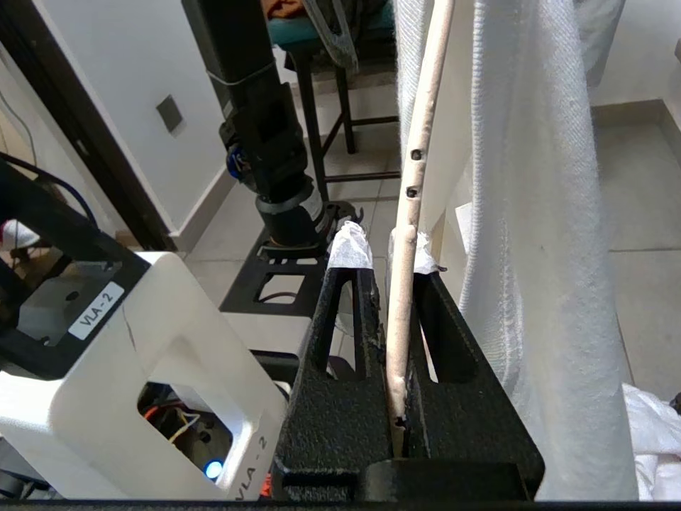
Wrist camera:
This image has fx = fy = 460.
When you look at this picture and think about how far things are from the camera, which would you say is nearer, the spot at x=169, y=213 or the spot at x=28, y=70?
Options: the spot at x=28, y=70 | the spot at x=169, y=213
the spot at x=28, y=70
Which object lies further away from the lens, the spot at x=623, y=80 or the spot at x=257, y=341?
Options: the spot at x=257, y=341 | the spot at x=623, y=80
the spot at x=623, y=80
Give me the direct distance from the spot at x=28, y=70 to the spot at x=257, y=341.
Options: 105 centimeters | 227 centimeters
105 centimeters
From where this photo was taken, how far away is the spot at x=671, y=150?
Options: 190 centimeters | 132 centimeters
132 centimeters
